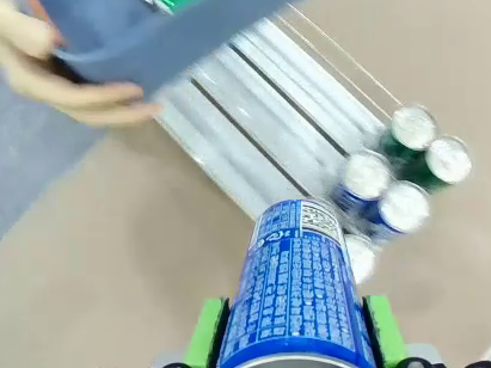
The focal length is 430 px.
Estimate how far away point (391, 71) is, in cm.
60.9
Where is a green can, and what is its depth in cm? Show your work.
Pixel: (443, 167)
Edge pixels: (425, 151), (456, 183)
Apparent size = √((456 - 425)² + (183 - 151)²) = 45 px
True size ≈ 4.7 cm
Depth = focal length · true size / apparent size = 430 · 4.7 / 45 = 44.9 cm
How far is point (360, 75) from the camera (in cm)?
60.5
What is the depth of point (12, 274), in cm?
52.6
